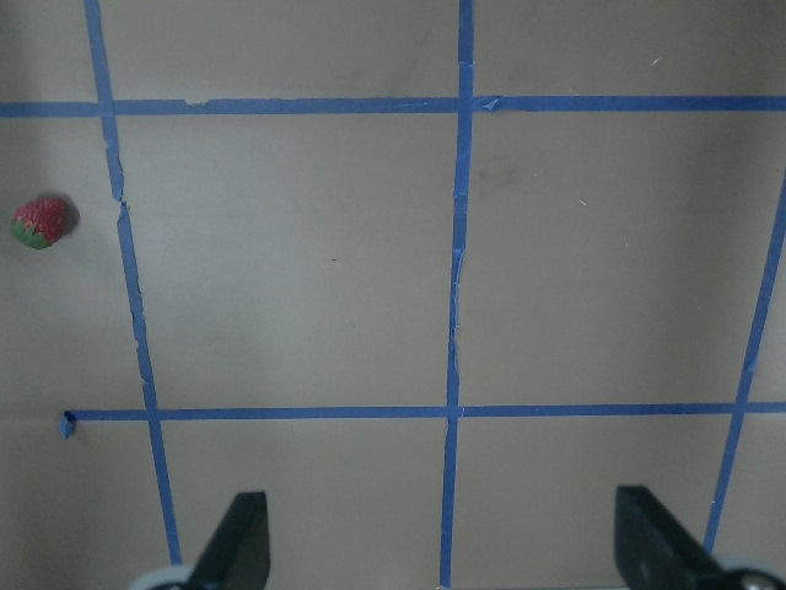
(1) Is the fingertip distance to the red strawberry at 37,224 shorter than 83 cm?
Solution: Yes.
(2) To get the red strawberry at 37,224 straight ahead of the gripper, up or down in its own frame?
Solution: Up.
